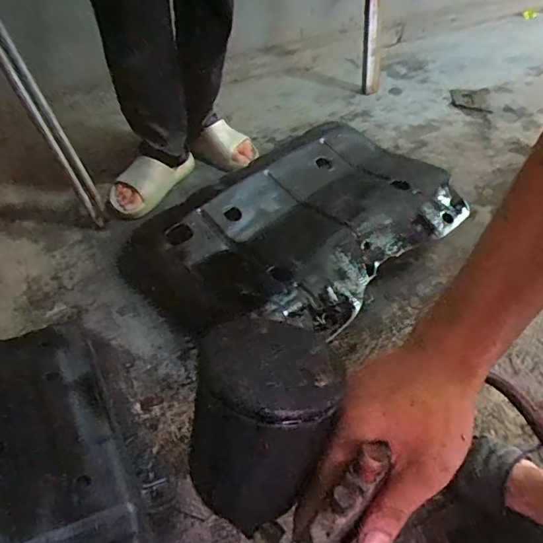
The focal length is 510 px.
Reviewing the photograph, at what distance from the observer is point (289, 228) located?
1021 millimetres

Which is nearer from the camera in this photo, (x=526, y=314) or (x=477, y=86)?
(x=526, y=314)

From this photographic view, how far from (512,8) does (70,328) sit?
2.165 meters

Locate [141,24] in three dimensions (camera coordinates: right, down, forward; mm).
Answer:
(-257, -489, 1002)

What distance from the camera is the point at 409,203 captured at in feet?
3.614

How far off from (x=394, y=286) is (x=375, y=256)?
82 millimetres

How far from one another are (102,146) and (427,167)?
2.698 feet

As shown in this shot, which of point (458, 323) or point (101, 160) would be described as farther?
point (101, 160)

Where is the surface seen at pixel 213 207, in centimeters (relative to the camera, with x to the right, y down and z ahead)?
(-12.3, -13.5, 106.2)

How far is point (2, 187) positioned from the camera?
1.223 meters

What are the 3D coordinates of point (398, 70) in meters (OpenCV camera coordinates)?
(0.424, -0.674, 1.696)

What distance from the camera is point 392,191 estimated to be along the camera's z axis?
1127mm

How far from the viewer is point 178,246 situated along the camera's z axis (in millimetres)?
976

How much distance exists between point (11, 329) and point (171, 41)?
0.705m

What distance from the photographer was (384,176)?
1.168m

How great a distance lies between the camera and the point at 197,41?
121.8 centimetres

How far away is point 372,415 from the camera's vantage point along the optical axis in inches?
11.23

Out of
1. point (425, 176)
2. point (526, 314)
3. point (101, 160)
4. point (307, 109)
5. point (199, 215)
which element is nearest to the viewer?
point (526, 314)

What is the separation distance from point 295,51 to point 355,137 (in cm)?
52.5

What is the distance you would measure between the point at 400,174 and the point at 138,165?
0.613m

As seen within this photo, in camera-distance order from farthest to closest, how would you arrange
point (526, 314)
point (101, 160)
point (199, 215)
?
point (101, 160)
point (199, 215)
point (526, 314)

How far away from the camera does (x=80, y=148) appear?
50.99 inches

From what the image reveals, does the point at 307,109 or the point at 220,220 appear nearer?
the point at 220,220
